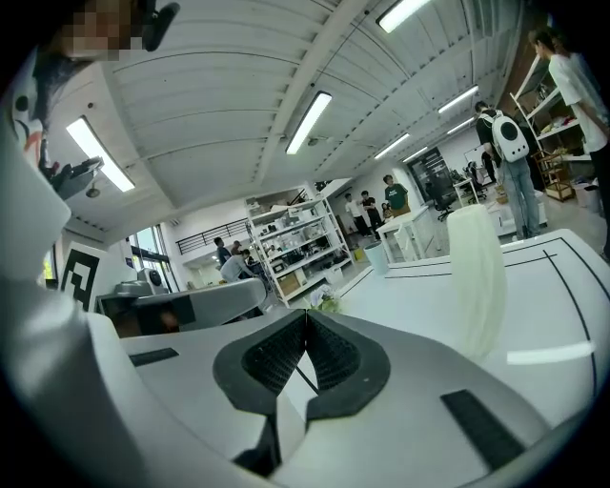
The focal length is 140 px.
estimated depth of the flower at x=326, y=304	40 cm
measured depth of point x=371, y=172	493 cm
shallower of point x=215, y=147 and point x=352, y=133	point x=215, y=147
